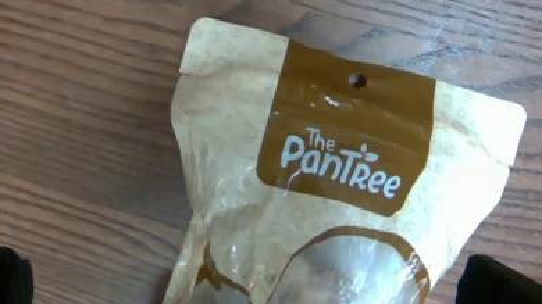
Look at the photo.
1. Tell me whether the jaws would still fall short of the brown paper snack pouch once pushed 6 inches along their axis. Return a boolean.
False
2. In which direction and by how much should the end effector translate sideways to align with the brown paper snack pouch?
Right by 1.7 inches.
